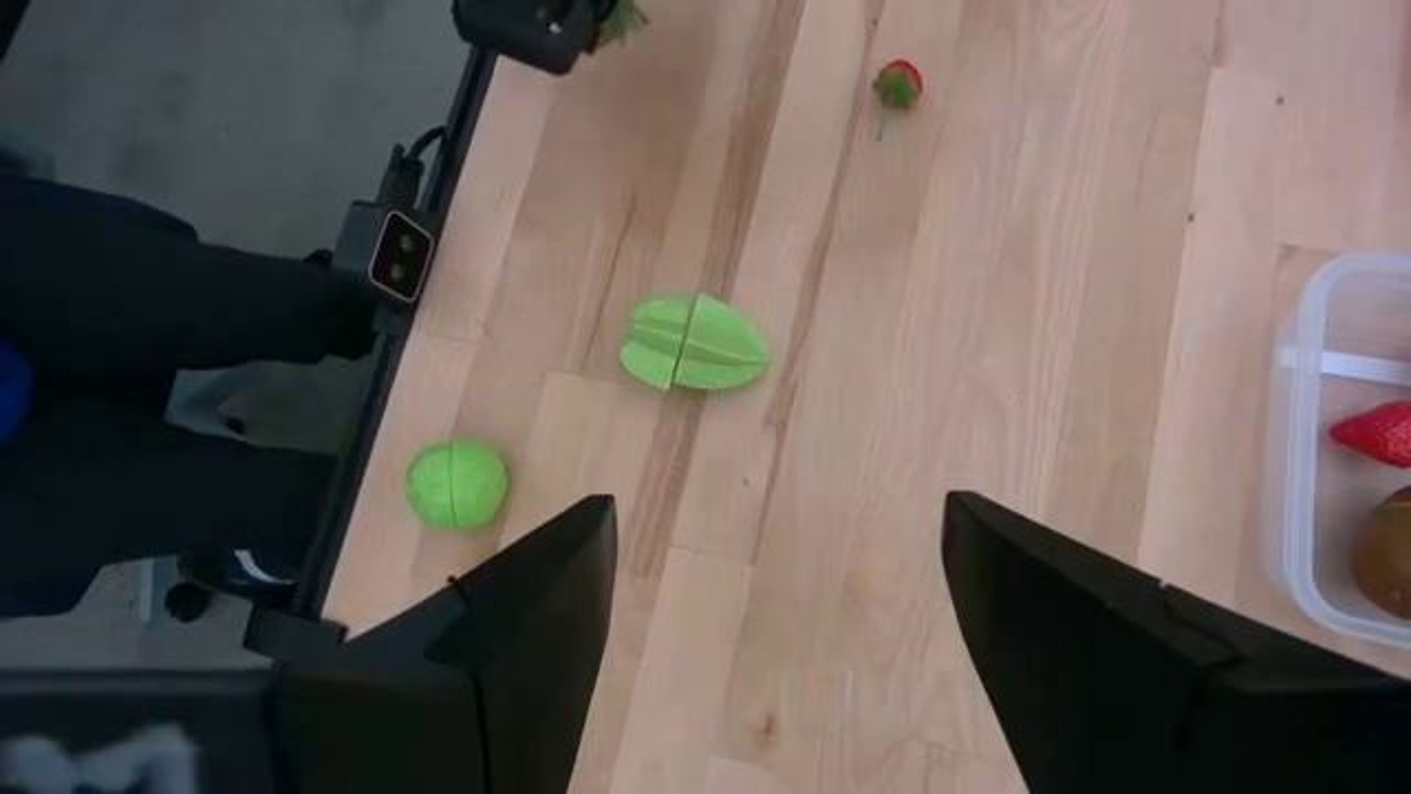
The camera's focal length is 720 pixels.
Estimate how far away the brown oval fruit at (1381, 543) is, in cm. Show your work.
Actual size ≈ 4.6 cm
Edges: (1381, 503), (1381, 607)
Apparent size = 607 - 503 = 104 px
Depth = focal length * actual size / apparent size = 720 * 4.6 / 104 = 31.8 cm
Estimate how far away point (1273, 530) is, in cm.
35.2
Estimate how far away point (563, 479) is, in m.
0.400
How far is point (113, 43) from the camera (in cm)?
152.4
